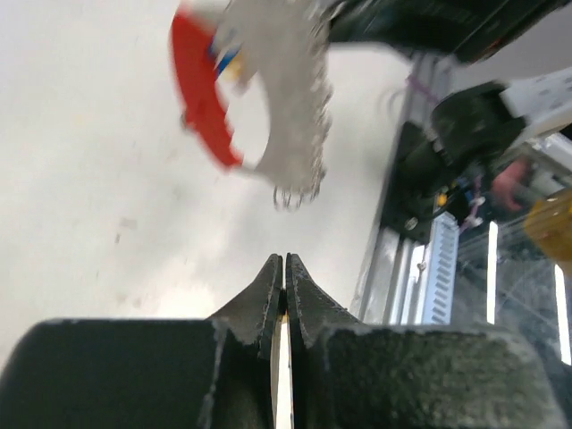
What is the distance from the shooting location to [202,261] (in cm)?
32.7

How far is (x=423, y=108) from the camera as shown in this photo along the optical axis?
1.859 ft

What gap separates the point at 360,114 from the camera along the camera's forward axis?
1.644 ft

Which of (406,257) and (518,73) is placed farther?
(518,73)

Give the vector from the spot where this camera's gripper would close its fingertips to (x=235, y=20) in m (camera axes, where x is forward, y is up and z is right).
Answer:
(0.014, 0.111, -0.024)

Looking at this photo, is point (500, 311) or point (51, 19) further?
point (500, 311)

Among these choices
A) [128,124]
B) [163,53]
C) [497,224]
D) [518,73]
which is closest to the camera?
[128,124]

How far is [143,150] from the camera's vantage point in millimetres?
352

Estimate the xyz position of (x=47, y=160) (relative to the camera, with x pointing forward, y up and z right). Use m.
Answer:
(0.312, 0.052, -0.215)

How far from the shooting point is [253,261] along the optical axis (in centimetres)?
34.6

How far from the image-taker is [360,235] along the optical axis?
16.15 inches

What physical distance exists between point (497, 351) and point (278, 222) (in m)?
0.345

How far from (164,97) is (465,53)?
0.310 metres

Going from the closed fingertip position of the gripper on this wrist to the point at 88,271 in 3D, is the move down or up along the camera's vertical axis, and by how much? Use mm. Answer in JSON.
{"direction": "down", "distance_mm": 26}

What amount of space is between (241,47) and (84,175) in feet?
0.734

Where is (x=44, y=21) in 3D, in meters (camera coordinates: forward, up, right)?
(0.370, 0.209, -0.259)

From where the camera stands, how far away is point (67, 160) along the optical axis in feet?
1.047

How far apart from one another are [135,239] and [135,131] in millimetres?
117

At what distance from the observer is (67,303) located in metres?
0.272

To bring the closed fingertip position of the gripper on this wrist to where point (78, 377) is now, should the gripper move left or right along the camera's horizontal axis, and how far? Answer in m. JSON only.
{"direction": "left", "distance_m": 0.019}

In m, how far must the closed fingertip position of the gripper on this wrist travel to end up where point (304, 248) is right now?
0.226

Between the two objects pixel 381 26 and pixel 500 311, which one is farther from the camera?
pixel 500 311

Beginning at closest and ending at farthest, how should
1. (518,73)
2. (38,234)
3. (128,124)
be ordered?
1. (38,234)
2. (128,124)
3. (518,73)

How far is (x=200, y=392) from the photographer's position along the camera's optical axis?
0.030 meters

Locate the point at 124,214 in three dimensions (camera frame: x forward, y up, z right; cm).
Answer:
(31.8, 0.3, -14.7)

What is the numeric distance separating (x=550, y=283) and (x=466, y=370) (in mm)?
610

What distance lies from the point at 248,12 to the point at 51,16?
0.347m
